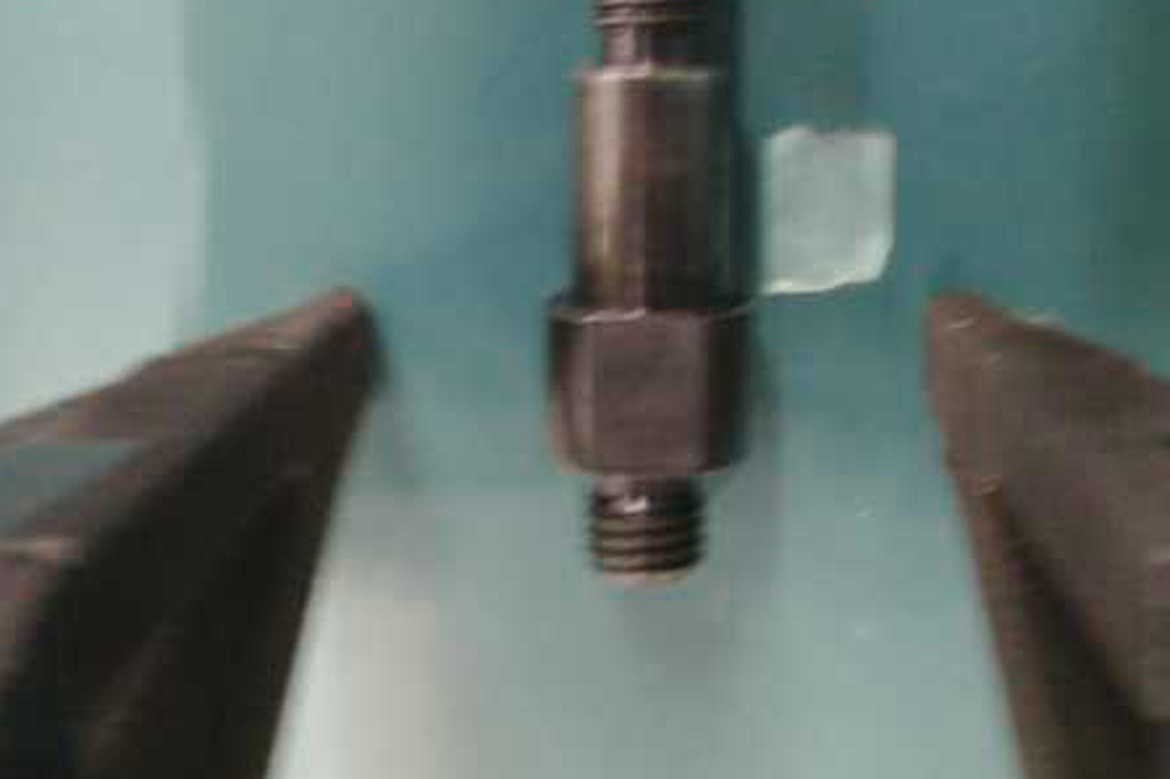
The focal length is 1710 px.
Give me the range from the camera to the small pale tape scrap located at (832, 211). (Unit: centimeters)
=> Maybe 16.5 centimeters.
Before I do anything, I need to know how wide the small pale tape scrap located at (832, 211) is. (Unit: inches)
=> Just about 0.5 inches.
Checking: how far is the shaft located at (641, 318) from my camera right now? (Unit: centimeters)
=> The shaft located at (641, 318) sits about 15.2 centimeters away.
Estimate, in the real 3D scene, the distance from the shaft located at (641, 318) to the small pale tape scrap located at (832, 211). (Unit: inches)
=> ~1.0 inches
